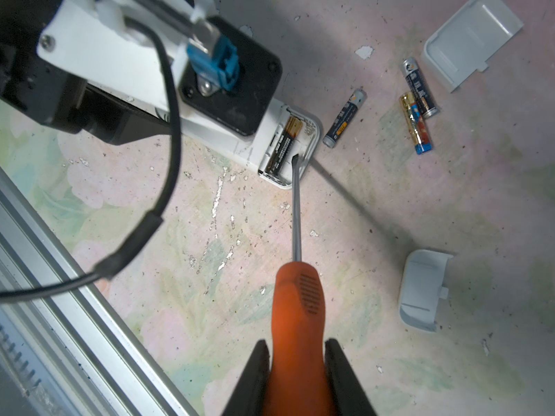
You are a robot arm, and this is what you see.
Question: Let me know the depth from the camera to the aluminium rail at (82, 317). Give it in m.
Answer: It's roughly 0.239 m from the lens.

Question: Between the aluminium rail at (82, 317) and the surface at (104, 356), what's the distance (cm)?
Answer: About 4.2 cm, straight-line.

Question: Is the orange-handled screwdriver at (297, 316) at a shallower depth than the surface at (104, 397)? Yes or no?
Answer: yes

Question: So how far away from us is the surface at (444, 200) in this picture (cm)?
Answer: Somewhere near 16.9 cm.

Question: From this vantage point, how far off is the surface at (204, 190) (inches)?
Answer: The surface at (204, 190) sits about 8.3 in away.

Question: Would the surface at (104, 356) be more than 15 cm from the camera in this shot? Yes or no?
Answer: yes

